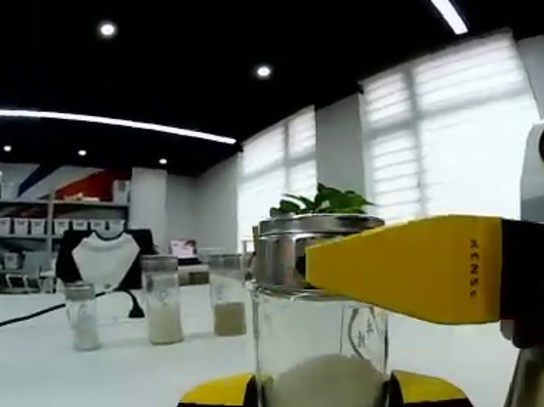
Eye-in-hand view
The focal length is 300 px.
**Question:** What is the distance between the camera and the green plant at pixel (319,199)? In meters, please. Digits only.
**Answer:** 1.05

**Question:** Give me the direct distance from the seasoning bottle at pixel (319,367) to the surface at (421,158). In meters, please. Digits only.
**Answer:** 2.62

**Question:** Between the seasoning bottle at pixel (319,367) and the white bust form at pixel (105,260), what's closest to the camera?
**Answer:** seasoning bottle

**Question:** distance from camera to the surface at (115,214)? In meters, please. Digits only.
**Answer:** 4.64

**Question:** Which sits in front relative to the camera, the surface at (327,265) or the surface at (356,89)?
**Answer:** surface at (327,265)

